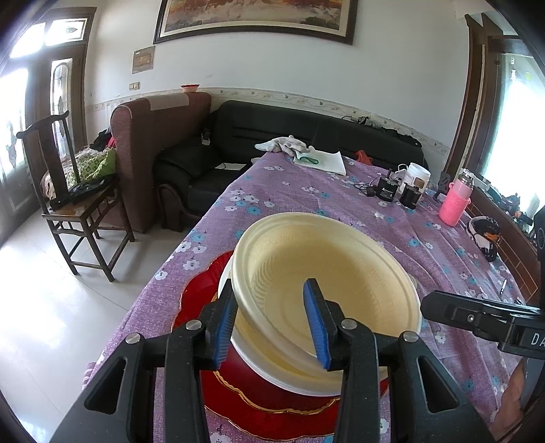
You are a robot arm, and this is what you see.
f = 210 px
the white cloth seen at (286, 144) compared to the red plate seen at (258, 409), nearer: The red plate.
Euclidean distance the cream bowl seen at (326, 272) to the white plate seen at (299, 377): 101 millimetres.
distance from camera to the white jar seen at (418, 173): 533 millimetres.
the cream bowl seen at (326, 272) distance to camera: 175 millimetres.
distant one of the spot at pixel (247, 132), the white plate seen at (299, 377): The spot at pixel (247, 132).
real distance the white cloth seen at (286, 144) to the white jar seen at (418, 173): 456 millimetres.
camera depth of the spot at pixel (386, 104): 1393 millimetres.
